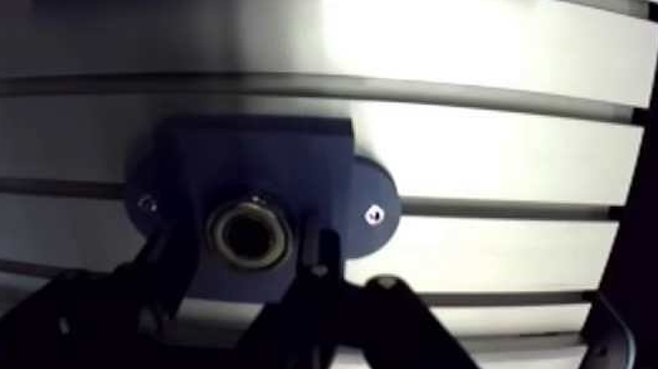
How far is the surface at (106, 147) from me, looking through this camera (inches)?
7.8 in

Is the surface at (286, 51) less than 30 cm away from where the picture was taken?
yes

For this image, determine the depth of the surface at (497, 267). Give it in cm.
22.0 cm

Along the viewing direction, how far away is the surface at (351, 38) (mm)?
180 mm

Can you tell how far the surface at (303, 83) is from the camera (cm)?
19.2 cm

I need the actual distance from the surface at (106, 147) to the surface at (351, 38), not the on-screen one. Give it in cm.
11.5 cm

